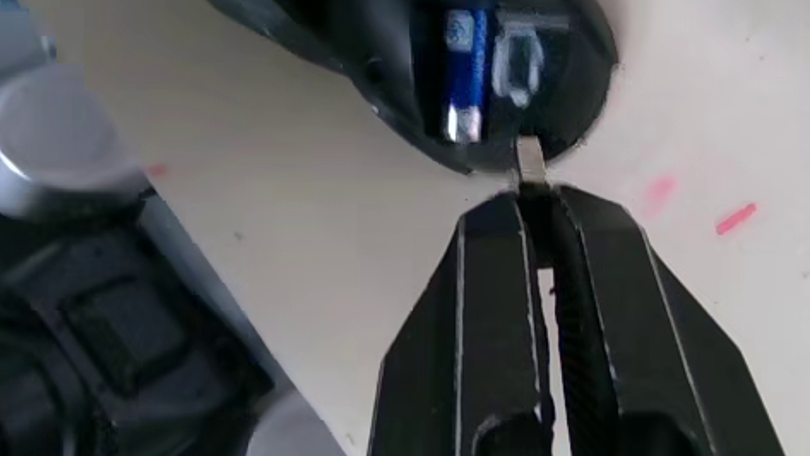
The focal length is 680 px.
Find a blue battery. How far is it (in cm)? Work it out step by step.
Position in the image: (464, 26)
Edges: (465, 143), (467, 11)
Span in the image = √((467 - 465)² + (143 - 11)²) = 132 px
Actual span ≈ 3.2 cm
Depth = focal length × actual span / span in the image = 680 × 3.2 / 132 = 16.5 cm
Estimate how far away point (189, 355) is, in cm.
39.2
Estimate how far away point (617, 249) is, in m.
0.07
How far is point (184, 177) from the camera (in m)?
0.22
